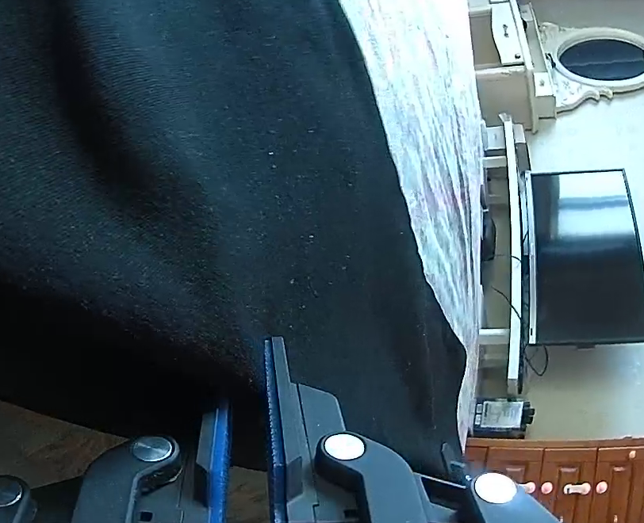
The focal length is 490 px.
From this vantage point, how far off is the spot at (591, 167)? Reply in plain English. As far as I can tell, the spot at (591, 167) is 229.6cm from the camera.
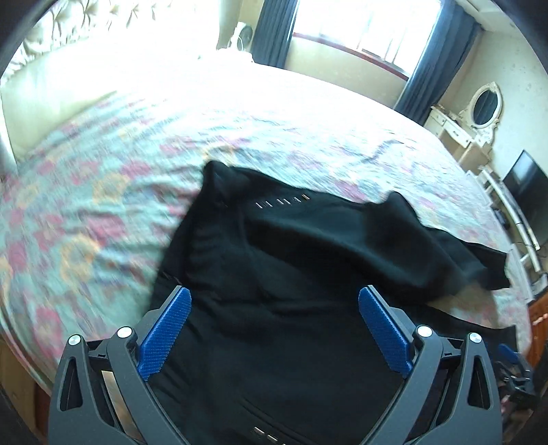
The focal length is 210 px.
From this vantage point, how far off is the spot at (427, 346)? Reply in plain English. As far as I can tell, the spot at (427, 346) is 5.2cm from the camera.
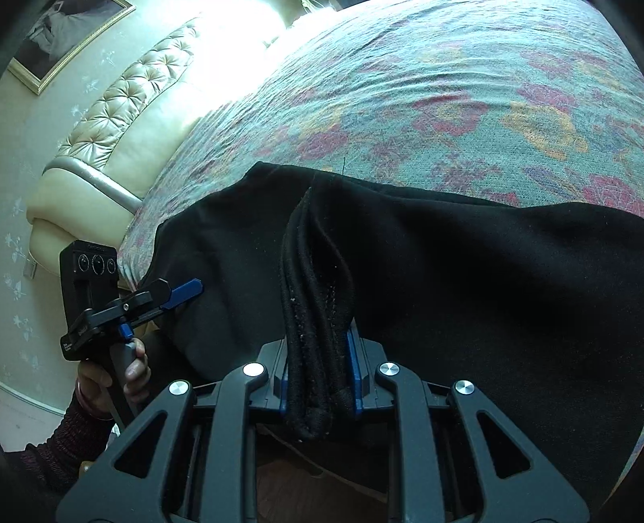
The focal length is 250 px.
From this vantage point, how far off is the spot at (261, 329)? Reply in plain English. As far as I can tell, the spot at (261, 329) is 18.5cm from the camera.
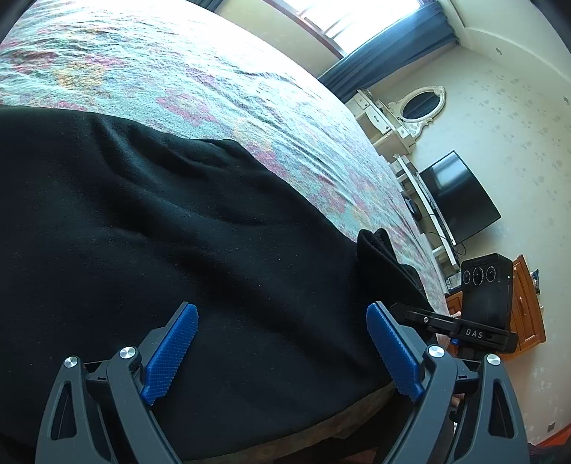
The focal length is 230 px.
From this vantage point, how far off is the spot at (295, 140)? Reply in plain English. As far as I can tell, the spot at (295, 140) is 36.4cm from the camera.
